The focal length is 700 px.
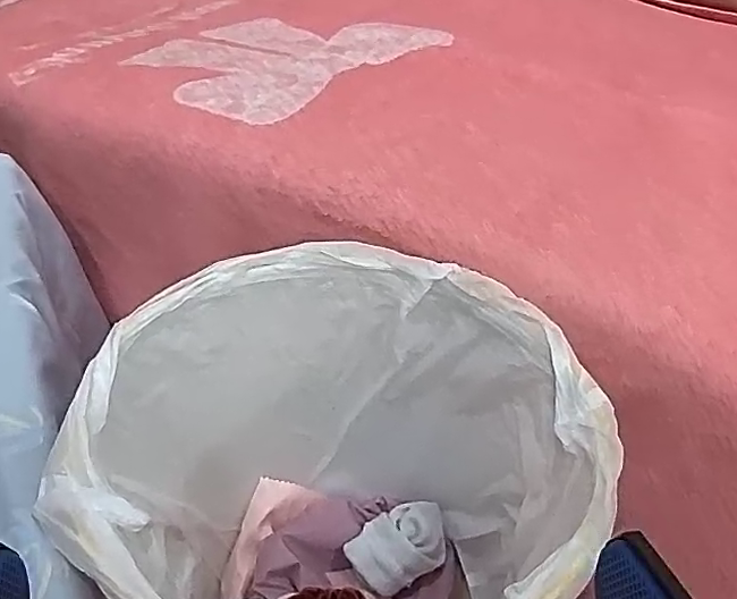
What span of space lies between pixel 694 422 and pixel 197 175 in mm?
350

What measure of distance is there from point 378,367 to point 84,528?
0.719 feet

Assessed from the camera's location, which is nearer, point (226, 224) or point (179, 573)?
point (179, 573)

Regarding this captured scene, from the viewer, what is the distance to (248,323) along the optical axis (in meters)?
0.397

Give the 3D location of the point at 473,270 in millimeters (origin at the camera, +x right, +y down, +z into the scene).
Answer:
(57, -16, 380)

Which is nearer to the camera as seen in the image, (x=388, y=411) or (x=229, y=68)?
(x=388, y=411)

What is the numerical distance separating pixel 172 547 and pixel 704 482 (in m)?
0.301

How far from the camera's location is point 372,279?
39.5 cm

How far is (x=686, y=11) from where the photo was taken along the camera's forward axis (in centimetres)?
80.0

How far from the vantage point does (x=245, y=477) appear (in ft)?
1.495

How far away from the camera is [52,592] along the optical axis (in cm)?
23.5

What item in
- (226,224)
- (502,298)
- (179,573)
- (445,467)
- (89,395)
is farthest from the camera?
(226,224)

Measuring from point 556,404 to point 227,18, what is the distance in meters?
0.569

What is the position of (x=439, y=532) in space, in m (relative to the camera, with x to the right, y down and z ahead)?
(0.047, 0.149, 0.433)

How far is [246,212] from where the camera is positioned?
1.503 ft

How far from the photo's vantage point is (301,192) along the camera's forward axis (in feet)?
1.412

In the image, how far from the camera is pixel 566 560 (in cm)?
24.2

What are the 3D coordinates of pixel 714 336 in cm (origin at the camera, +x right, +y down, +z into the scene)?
(17.3, 1.5, 32.1)

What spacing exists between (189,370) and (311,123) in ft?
0.665

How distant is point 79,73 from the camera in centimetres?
57.7

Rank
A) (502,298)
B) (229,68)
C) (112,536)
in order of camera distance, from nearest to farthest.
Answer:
(112,536) → (502,298) → (229,68)

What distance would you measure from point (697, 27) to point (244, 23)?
0.528m

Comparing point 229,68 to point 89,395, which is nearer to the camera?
point 89,395
